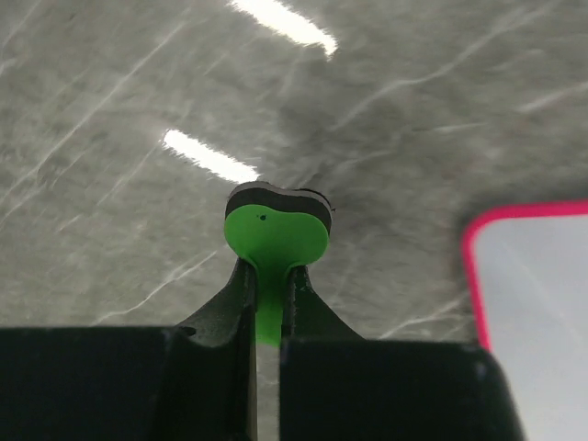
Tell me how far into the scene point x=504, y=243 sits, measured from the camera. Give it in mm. 190mm
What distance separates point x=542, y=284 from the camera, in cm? 19cm
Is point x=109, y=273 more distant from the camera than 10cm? Yes
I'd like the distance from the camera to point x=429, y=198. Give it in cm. 22cm
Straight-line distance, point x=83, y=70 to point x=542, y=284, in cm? 27cm
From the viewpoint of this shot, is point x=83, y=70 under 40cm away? Yes
